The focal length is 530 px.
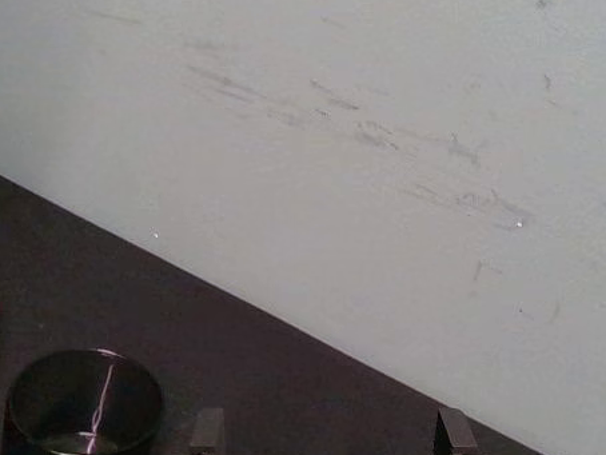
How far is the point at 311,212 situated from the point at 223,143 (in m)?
0.09

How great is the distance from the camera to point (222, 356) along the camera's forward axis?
14.41 inches

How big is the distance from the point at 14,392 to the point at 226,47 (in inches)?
10.99

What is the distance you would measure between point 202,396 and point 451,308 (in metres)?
0.20

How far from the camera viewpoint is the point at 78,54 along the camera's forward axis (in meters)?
0.44

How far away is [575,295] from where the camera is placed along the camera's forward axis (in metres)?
0.36

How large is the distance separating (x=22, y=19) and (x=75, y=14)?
0.05m

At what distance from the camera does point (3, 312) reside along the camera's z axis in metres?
0.33

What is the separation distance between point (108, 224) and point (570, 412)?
41.6cm

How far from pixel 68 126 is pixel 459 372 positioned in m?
0.39

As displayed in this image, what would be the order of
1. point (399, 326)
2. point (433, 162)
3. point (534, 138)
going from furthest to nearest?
point (399, 326), point (433, 162), point (534, 138)

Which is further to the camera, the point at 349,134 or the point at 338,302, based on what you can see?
the point at 338,302

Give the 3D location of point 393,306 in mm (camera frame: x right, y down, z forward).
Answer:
(71, 62, 409)

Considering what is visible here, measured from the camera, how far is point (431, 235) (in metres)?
0.39

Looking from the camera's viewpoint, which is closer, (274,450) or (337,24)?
(274,450)

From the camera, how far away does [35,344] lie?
12.52 inches

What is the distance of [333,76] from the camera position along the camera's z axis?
1.242 ft

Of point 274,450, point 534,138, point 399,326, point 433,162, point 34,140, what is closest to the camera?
point 274,450

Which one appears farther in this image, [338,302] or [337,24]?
[338,302]

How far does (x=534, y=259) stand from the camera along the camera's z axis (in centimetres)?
36.7

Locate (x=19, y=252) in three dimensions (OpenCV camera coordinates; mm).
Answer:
(-213, 19, 396)

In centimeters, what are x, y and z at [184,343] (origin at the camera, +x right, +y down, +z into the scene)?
(-8.3, 8.2, 36.5)

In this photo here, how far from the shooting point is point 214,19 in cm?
39.6
